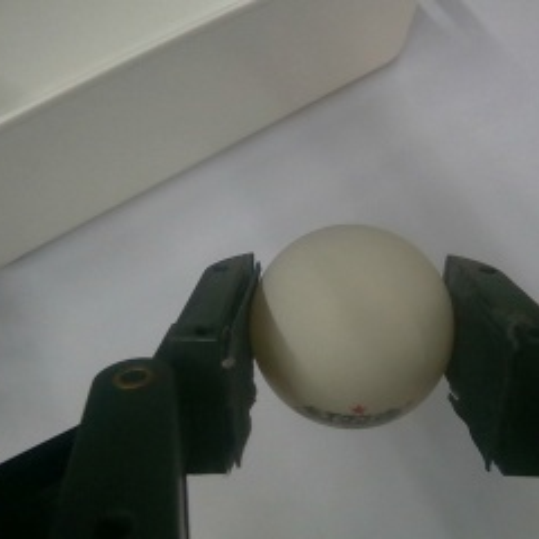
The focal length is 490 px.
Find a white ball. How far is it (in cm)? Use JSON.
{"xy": [351, 311], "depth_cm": 8.4}
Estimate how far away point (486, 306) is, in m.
0.08
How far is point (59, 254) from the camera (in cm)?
25.2
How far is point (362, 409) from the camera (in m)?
0.08
